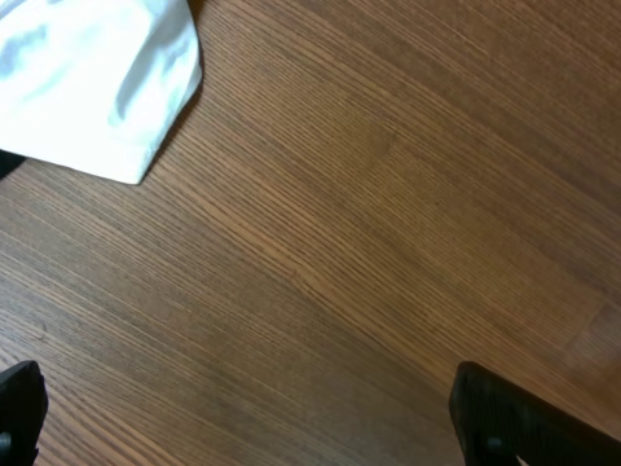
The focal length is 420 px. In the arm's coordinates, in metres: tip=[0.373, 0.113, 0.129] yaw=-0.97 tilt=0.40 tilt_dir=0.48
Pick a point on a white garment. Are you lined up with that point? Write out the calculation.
White garment: pixel (51, 79)
Where the gripper would land: (235, 279)
Error right in the picture ≈ -0.087 m
Error up in the picture ≈ 0.098 m
Picture right, in the arm's axes = (cos(yaw), sin(yaw)) = (cos(-0.97), sin(-0.97)) = (0.565, -0.825)
Picture up, in the arm's axes = (-sin(yaw), cos(yaw)) = (0.825, 0.565)
Move = error right × picture right + error up × picture up = -0.087 × (0.565, -0.825) + 0.098 × (0.825, 0.565) = (0.032, 0.127) m
Goal = tip + move = (0.373, 0.113) + (0.032, 0.127) = (0.405, 0.240) m
Length of the move = √(0.032² + 0.127²) = 0.131 m
Lined up (within 0.02 m)? 0.131 ≥ 0.02, so no
